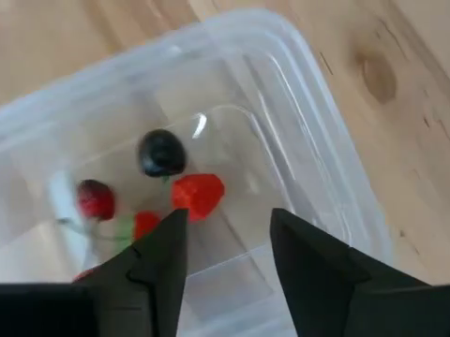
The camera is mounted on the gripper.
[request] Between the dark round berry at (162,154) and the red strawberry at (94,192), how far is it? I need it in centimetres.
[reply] approx. 4.2 centimetres
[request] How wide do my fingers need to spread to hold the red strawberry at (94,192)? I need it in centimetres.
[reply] approx. 1.9 centimetres
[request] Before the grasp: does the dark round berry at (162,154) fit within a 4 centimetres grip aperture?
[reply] yes
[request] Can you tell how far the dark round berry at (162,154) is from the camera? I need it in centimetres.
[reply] approx. 15.4 centimetres
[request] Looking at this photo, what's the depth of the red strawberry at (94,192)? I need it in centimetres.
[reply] approx. 16.0 centimetres
